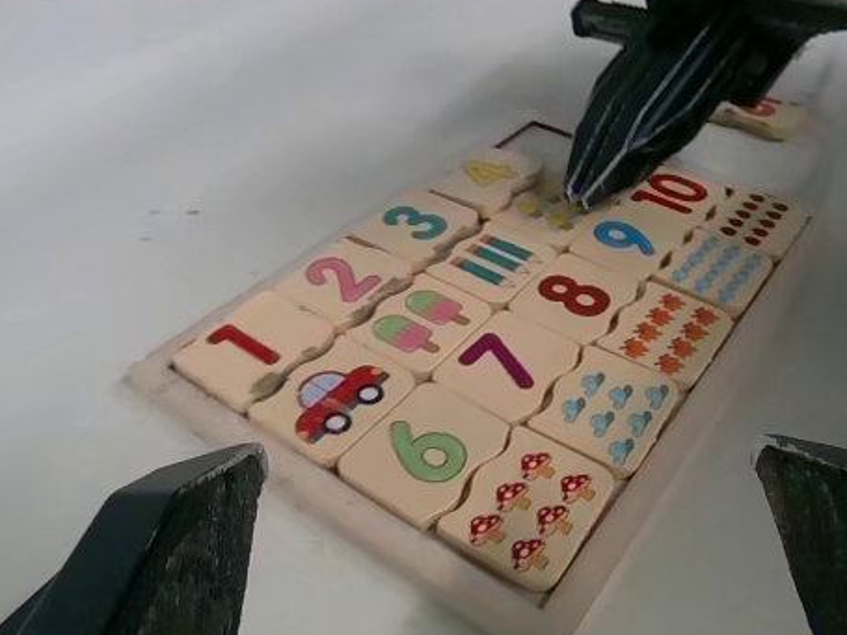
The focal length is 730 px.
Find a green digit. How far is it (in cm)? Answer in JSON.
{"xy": [412, 447], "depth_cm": 17.2}
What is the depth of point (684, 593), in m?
0.154
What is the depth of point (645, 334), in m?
0.205
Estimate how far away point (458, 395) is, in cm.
18.5
